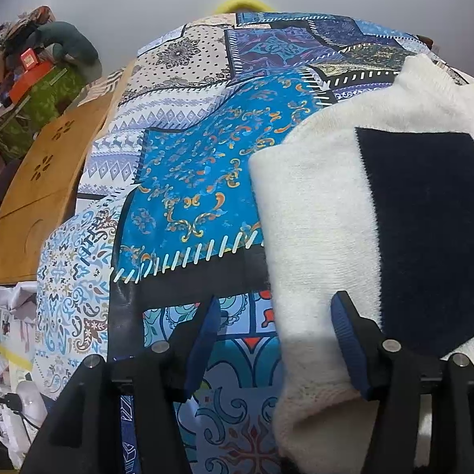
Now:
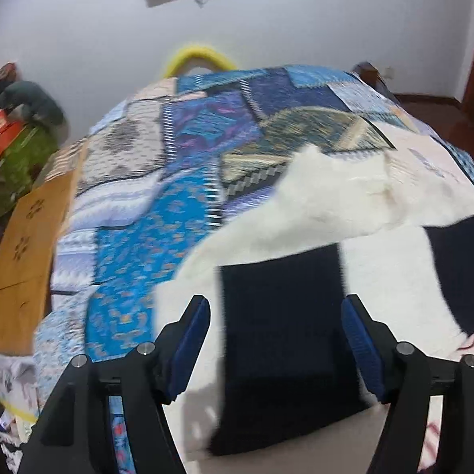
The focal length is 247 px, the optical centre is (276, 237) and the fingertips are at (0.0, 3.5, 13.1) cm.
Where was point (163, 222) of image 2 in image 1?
[244, 111]
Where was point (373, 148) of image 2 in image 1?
[464, 81]
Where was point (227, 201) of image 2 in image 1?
[333, 89]
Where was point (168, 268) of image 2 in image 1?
[264, 142]
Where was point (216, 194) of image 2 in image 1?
[316, 85]
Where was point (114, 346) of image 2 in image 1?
[169, 239]
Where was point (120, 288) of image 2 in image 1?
[182, 174]
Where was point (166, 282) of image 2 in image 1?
[273, 146]
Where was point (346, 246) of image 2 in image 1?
out of view
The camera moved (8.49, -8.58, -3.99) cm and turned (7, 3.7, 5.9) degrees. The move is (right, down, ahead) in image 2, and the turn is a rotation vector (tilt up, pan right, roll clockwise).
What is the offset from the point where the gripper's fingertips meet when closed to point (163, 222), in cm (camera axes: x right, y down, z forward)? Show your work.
In image 1: (244, 111)
Lens distortion: too large to triangulate
Depth by eye ≈ 30.0 cm
Right of the camera ≈ -14.8 cm
Down from the camera ≈ -2.0 cm
From the fingertips = (right, down, depth) - fingertips = (-14.8, -2.0, 30.0) - (0.0, 3.5, 13.1) = (-14.8, -5.5, 16.9) cm
Between the fingers? no
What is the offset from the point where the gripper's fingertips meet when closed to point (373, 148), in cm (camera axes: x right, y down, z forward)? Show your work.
In image 1: (464, 81)
Lens distortion: too large to triangulate
Depth by eye ≈ 29.9 cm
Right of the camera ≈ 13.1 cm
Down from the camera ≈ -12.0 cm
From the fingertips = (right, down, depth) - fingertips = (13.1, -12.0, 29.9) - (0.0, 3.5, 13.1) = (13.1, -15.5, 16.8) cm
Between the fingers? no
